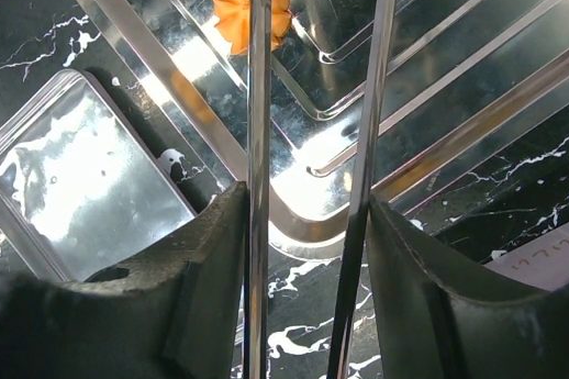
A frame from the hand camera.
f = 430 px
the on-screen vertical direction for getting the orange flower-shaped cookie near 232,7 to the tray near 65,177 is down
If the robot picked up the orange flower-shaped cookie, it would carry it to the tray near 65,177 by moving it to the left in the frame.
